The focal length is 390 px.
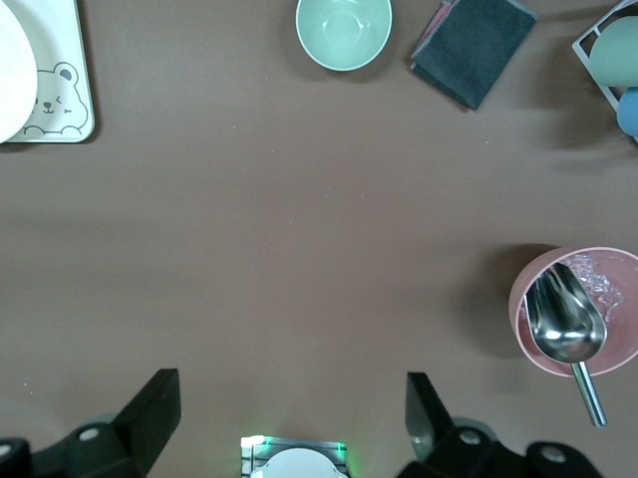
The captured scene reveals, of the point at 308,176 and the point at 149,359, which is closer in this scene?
the point at 308,176

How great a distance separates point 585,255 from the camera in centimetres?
58.5

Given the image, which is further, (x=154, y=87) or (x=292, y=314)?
(x=292, y=314)

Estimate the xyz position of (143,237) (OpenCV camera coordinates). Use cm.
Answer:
(-28.8, -0.5, 61.9)

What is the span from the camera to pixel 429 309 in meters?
0.639

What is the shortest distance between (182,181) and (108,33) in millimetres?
228

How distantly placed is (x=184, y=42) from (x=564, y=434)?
0.911 meters

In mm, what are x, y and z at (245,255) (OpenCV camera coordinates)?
(-122, 24, 623)

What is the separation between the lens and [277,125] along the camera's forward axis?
569 millimetres

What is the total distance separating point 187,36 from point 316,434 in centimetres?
69.4

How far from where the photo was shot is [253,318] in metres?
0.652

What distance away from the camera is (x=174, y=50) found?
546mm

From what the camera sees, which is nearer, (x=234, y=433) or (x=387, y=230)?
(x=387, y=230)

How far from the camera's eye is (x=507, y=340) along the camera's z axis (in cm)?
64.9

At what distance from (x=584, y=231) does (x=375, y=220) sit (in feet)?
1.075

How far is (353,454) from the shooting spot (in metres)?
0.720

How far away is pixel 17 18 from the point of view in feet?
1.768

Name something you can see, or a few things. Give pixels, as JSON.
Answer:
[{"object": "plate", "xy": [11, 69]}]
